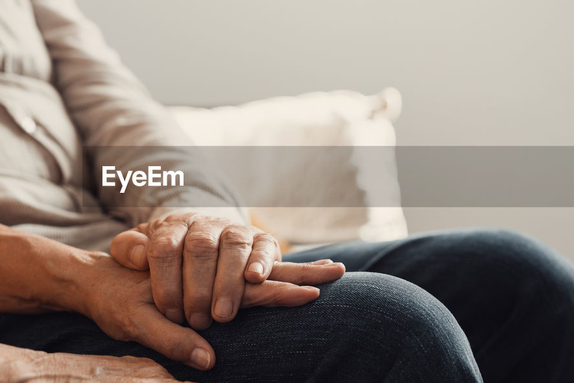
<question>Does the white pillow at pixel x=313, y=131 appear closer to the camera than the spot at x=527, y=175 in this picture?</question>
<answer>yes</answer>
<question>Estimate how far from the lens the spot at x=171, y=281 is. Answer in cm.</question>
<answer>43.9 cm</answer>
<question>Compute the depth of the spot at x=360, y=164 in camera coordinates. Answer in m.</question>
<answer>0.839 m</answer>
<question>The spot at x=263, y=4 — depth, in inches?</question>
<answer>43.0 in</answer>
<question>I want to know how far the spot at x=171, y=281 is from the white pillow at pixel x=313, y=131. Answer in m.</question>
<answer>0.456 m</answer>
